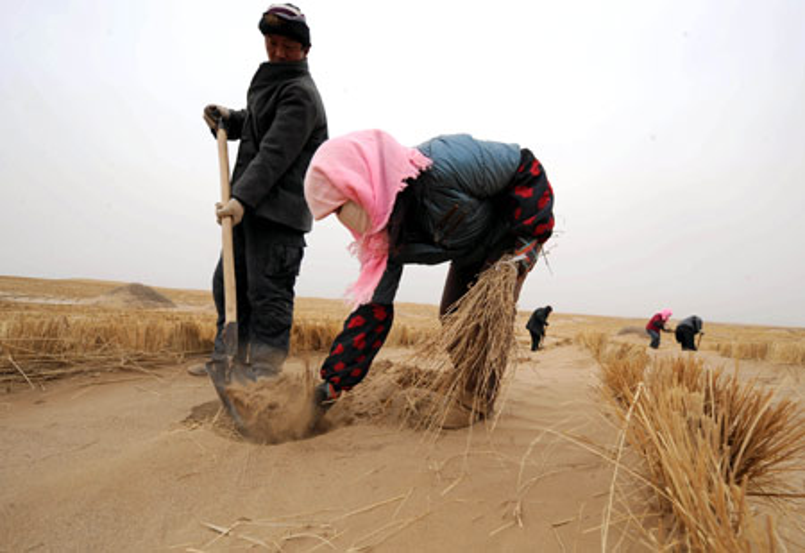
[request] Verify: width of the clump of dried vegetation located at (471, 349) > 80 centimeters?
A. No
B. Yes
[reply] A
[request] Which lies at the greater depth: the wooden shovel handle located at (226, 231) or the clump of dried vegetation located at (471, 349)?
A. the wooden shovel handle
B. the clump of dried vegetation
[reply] A
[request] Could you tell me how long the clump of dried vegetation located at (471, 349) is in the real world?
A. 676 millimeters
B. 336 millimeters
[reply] A
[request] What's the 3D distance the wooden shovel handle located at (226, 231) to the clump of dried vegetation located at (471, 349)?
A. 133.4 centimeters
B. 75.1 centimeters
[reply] A
